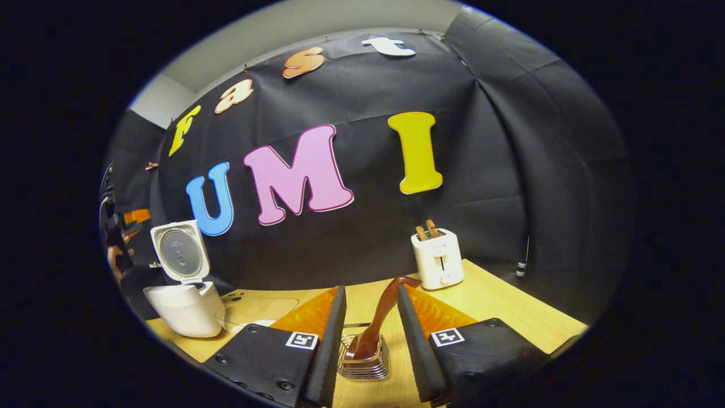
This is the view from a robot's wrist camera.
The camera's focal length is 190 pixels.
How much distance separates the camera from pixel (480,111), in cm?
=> 48.0 cm.
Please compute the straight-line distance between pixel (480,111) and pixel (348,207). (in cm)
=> 63.4 cm.
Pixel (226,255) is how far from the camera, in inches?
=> 23.5 in.
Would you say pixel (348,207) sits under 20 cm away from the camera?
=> No.
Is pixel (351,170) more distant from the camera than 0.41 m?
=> Yes.
